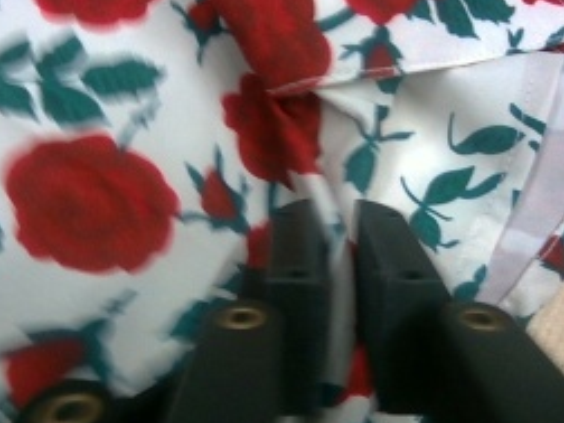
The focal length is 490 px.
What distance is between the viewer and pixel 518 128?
0.12 meters

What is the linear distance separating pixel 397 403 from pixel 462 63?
0.08 meters

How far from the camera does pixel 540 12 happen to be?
13.3cm

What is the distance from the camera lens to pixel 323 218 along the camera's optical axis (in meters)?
0.10

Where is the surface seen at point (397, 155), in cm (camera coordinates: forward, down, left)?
(11.1, -1.3, -2.6)

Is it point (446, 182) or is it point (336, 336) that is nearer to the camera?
point (336, 336)

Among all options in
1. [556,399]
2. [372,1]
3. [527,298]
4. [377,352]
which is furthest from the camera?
[372,1]

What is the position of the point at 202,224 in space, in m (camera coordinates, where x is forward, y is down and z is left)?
(0.100, 0.003, 0.016)

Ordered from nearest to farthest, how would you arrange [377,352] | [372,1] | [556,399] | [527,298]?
[556,399] < [377,352] < [527,298] < [372,1]

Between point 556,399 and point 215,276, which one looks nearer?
point 556,399

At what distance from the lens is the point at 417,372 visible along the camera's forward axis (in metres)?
0.08

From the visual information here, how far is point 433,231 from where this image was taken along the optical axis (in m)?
0.10

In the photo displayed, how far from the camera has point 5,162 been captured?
9.7cm

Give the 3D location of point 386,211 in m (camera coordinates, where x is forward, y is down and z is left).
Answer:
(0.097, 0.000, -0.021)

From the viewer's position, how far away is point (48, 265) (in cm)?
9.4

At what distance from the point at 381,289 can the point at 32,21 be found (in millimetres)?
92

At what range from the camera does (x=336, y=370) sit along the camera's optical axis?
0.09 meters

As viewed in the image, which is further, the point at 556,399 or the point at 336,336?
the point at 336,336

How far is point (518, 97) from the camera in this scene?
11.9 cm

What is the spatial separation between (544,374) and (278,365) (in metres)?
0.03

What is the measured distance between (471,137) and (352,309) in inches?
2.11

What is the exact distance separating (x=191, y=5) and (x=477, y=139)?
0.245 feet

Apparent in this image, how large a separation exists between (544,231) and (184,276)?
7.8 centimetres
